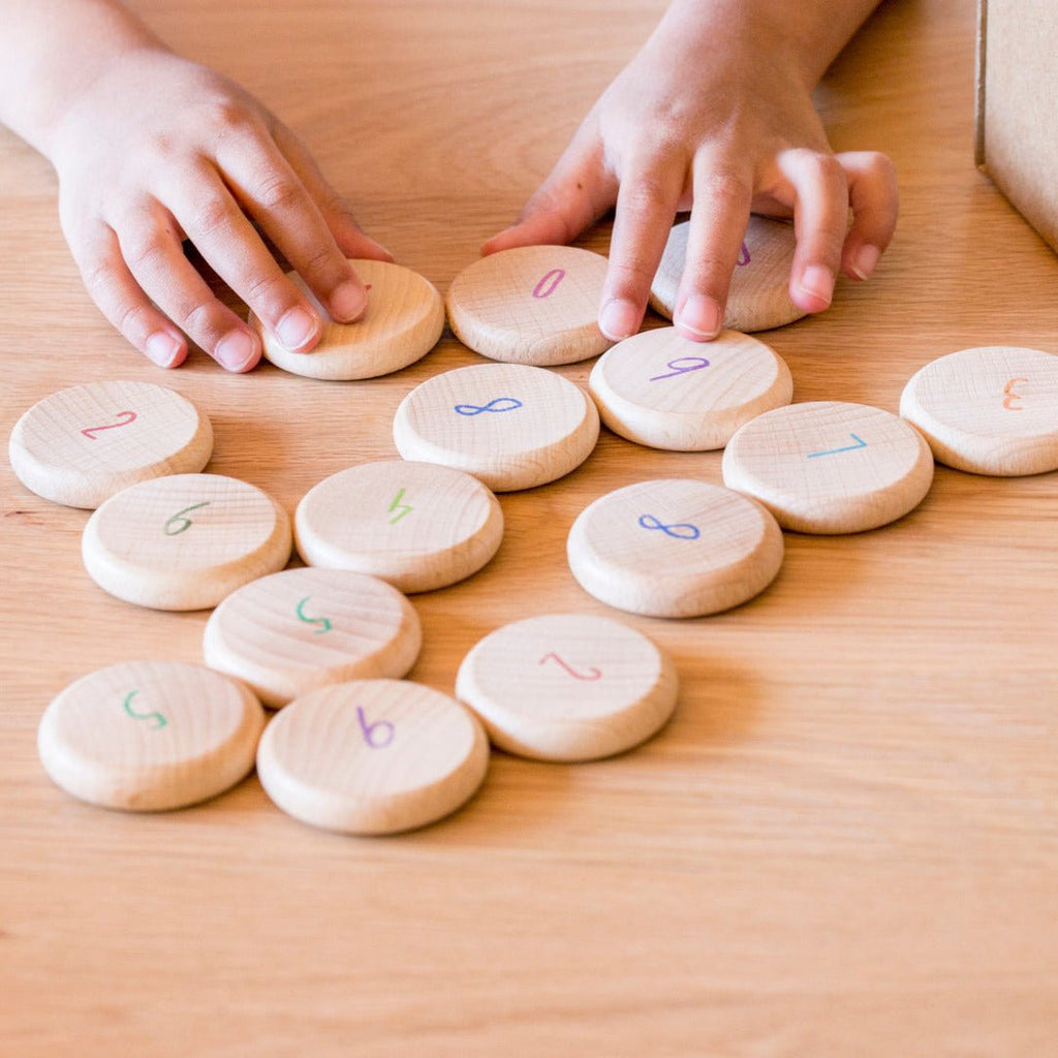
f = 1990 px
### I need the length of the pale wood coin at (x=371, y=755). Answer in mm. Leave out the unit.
50

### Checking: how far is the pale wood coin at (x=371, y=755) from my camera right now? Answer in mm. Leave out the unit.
432

